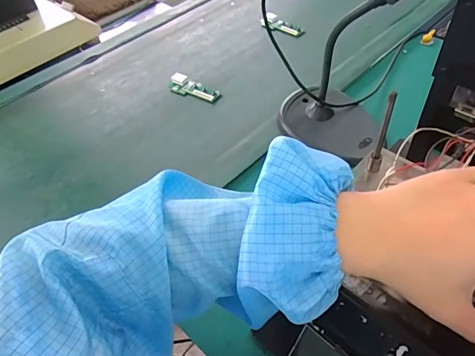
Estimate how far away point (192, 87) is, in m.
0.679
